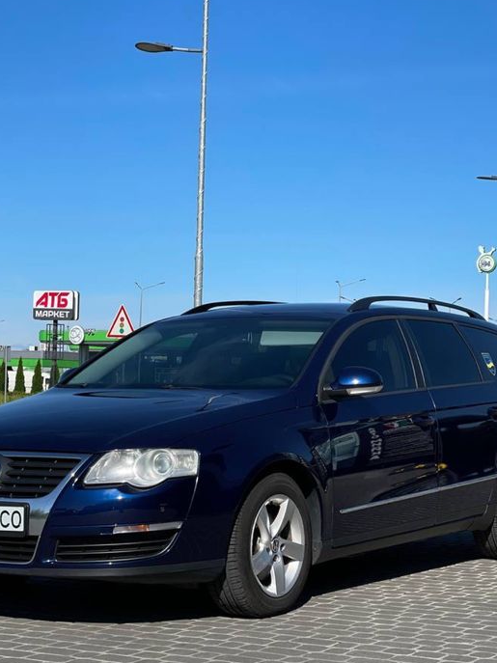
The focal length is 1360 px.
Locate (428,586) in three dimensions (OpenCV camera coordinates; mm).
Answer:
(1107, 1563, 8375)

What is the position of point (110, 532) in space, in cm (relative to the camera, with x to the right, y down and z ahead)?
(-66, 96, 647)

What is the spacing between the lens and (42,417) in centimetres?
714

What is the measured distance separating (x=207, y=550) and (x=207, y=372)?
149 cm

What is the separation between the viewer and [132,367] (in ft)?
27.7

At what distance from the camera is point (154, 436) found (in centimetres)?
669

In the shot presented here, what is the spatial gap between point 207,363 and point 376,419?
1.04 m

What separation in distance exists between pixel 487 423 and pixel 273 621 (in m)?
2.80

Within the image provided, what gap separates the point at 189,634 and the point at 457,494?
2.69m

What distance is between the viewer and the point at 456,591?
8.21 m

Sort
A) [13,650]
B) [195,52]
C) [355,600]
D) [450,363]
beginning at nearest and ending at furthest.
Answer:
[13,650] < [355,600] < [450,363] < [195,52]

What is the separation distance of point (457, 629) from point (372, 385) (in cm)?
146

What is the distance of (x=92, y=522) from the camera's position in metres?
6.46

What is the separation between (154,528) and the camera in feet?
21.4

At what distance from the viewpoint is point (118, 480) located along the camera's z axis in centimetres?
654

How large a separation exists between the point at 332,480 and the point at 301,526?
0.36 meters

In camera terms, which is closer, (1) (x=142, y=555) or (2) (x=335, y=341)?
(1) (x=142, y=555)

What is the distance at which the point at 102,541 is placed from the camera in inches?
256

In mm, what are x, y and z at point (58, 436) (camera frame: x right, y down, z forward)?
(-947, 524, 6768)

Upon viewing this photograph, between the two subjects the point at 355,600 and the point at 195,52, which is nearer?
the point at 355,600

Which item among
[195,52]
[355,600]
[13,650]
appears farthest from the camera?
[195,52]

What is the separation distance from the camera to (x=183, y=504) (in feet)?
21.7

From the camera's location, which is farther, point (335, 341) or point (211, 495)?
point (335, 341)
